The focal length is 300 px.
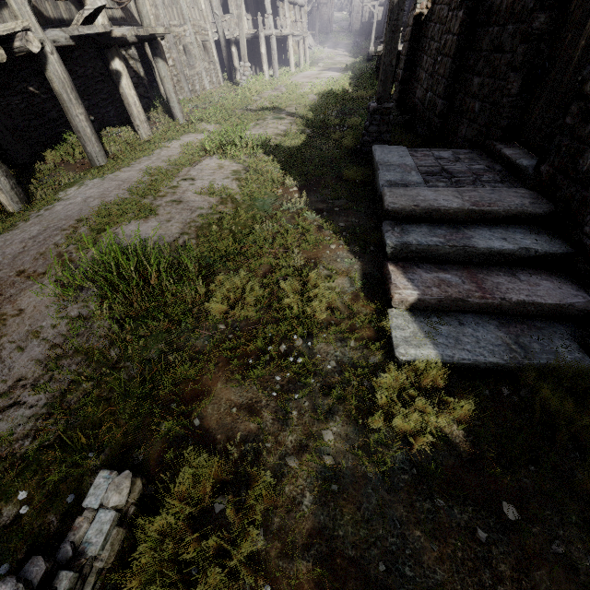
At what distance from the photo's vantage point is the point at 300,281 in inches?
169

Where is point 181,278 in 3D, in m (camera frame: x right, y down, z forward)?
(-1.60, -0.23, 4.14)

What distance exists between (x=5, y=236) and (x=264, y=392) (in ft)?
16.9

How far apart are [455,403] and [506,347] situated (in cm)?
102

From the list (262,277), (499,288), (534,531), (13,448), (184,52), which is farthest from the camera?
(184,52)

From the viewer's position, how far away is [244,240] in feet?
16.5

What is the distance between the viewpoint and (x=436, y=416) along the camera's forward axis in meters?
2.88

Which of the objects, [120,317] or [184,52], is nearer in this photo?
[120,317]

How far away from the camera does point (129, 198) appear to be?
5.92m

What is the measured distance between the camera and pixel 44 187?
6590 millimetres

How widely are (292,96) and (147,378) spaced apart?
15.8m

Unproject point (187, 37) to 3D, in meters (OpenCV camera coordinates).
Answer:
(-5.41, -12.99, 14.87)

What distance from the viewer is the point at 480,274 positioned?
12.5 feet

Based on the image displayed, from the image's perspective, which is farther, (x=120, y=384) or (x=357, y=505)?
(x=120, y=384)

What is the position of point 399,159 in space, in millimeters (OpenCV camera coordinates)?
(2074, -2677, 5848)

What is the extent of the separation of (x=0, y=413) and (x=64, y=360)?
639 millimetres

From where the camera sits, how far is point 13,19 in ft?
25.0

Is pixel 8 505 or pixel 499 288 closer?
pixel 8 505

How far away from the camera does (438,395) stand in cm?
280

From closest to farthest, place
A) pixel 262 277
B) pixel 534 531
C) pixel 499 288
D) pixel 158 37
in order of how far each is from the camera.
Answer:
1. pixel 534 531
2. pixel 499 288
3. pixel 262 277
4. pixel 158 37

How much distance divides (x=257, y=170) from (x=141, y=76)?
9.39 metres

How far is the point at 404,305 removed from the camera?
3.61 meters

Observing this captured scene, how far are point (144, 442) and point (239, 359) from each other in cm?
118
